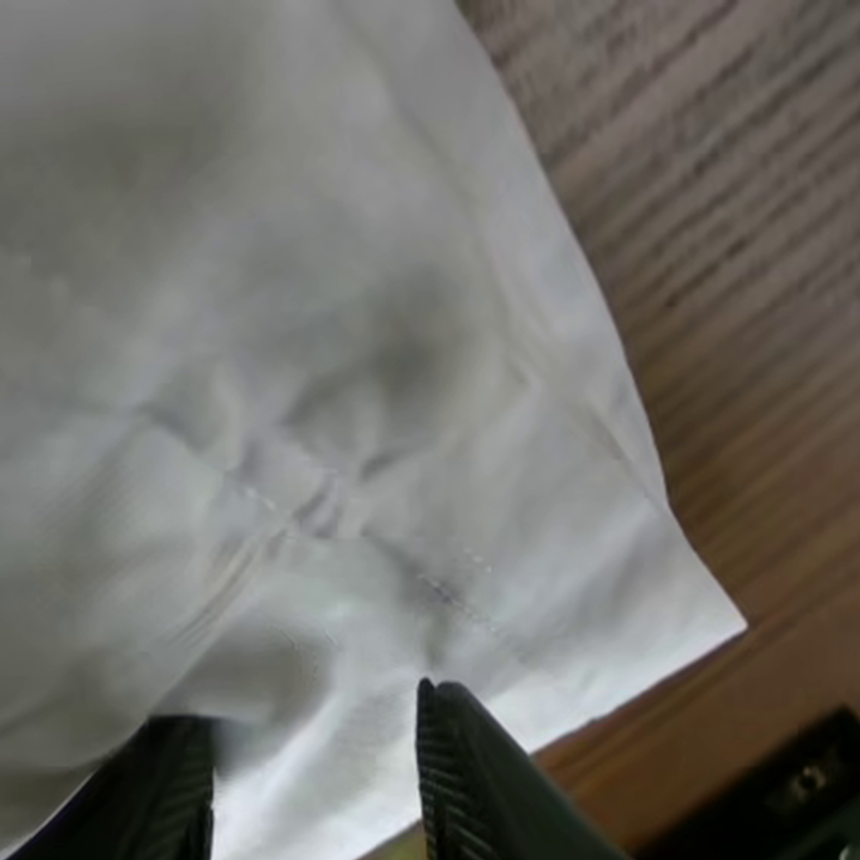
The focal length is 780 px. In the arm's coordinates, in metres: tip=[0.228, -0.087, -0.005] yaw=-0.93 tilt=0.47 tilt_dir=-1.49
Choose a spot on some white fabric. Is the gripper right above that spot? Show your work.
White fabric: pixel (298, 374)
Where the gripper would land: (315, 685)
Error right in the picture ≈ 0.001 m
Error up in the picture ≈ 0.044 m
Picture right, in the arm's axes = (cos(yaw), sin(yaw)) = (cos(-0.93), sin(-0.93)) = (0.598, -0.802)
Picture up, in the arm's axes = (-sin(yaw), cos(yaw)) = (0.802, 0.598)
Move = error right * picture right + error up * picture up = 0.001 * (0.598, -0.802) + 0.044 * (0.802, 0.598) = (0.036, 0.026) m
Goal = tip + move = (0.228, -0.087) + (0.036, 0.026) = (0.264, -0.061) m
Length of the move = sqrt(0.036^2 + 0.026^2) = 0.044 m
Lined up (within 0.02 m)? 0.044 >= 0.02, so no
